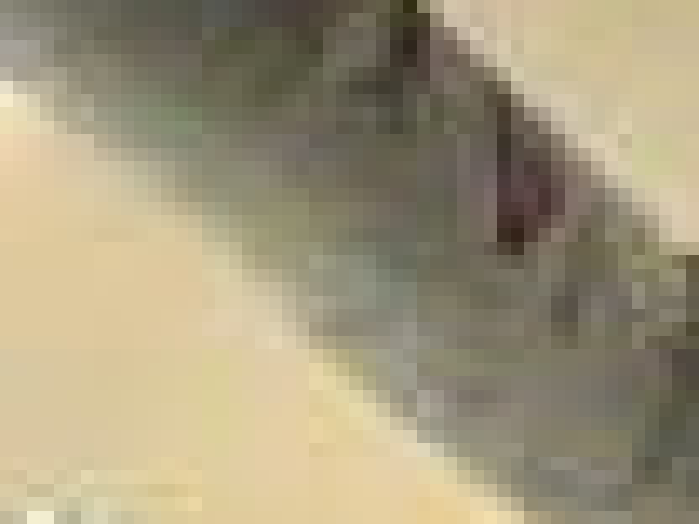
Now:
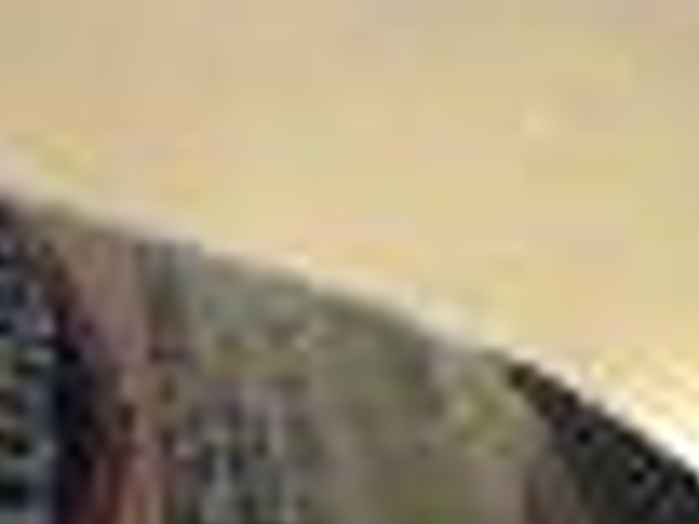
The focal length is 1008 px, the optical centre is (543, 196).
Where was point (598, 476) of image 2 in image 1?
out of view
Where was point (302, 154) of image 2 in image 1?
hidden
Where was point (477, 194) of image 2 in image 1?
[664, 157]
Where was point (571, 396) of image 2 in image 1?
out of view
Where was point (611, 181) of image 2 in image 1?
out of view
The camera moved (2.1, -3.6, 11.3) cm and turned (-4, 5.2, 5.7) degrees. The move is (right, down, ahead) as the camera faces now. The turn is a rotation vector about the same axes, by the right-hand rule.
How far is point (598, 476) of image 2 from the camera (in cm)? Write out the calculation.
In image 1: out of view, so can't triangulate
Depth ≈ 16.3 cm
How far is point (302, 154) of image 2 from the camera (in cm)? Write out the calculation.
In image 1: hidden, so can't triangulate
Depth ≈ 23.7 cm
